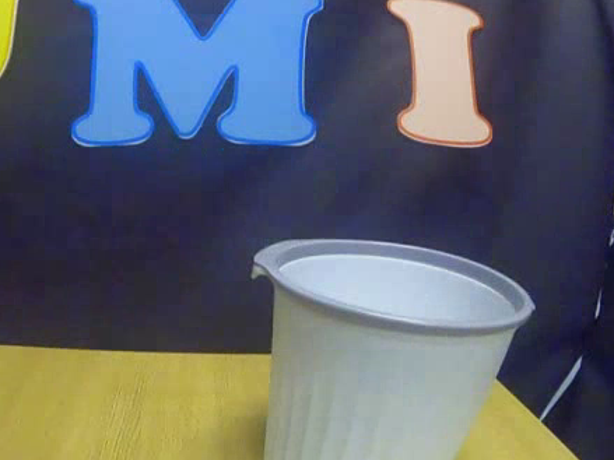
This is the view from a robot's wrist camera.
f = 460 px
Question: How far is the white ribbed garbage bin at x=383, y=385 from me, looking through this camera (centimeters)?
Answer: About 27.9 centimeters from the camera.

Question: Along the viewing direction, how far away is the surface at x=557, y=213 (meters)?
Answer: 0.764 meters from the camera.

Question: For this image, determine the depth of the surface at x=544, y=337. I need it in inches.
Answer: Roughly 32.0 inches.

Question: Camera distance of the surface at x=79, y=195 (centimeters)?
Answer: About 56.7 centimeters.

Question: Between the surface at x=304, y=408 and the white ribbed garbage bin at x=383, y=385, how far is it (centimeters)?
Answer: It comes to 7.0 centimeters.

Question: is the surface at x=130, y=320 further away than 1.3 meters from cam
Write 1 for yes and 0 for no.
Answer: 0

